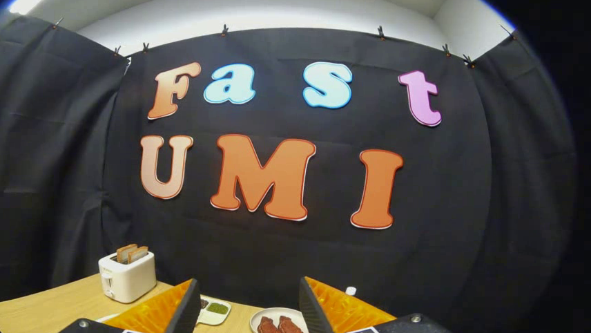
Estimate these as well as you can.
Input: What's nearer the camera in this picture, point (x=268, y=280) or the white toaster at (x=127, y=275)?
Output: the white toaster at (x=127, y=275)
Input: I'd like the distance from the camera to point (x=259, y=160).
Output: 76.1 centimeters
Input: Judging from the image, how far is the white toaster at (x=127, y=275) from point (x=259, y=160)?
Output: 60.6 centimeters
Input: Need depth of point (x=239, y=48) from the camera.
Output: 84.7 centimeters
